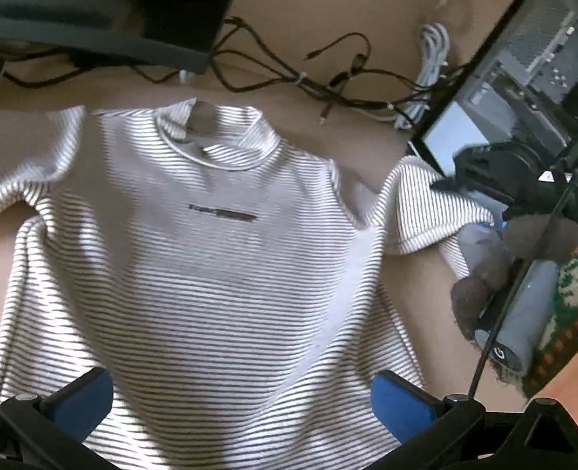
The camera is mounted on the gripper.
Q1. Give a pixel on the striped long-sleeved shirt, and its distance along the optical axis in mm.
A1. [196, 270], 280 mm

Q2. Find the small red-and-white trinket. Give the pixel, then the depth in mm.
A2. Not found.

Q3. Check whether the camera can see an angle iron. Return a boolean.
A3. False

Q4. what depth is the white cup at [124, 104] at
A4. White cup not found.

